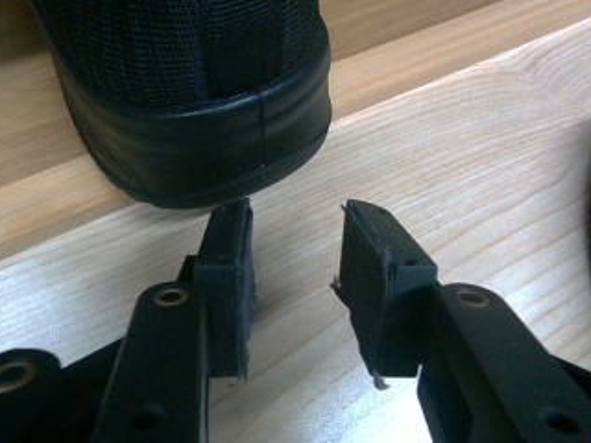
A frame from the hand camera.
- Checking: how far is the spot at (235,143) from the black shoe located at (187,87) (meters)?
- That's roughly 0.02 meters.
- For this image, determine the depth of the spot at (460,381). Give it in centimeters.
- I'd estimate 6 centimeters.
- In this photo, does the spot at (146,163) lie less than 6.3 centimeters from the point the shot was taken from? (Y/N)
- N
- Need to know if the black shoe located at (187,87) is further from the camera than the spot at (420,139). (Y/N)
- N
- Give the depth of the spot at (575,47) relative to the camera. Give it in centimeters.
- Around 21 centimeters.
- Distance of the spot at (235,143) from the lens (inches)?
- Approximately 4 inches.
